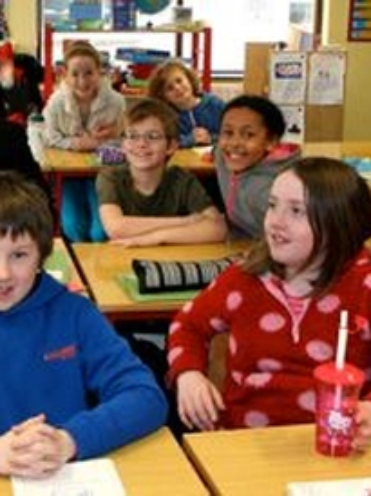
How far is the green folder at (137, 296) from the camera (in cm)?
298.6
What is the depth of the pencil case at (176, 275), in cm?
301.2
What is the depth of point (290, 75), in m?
6.340
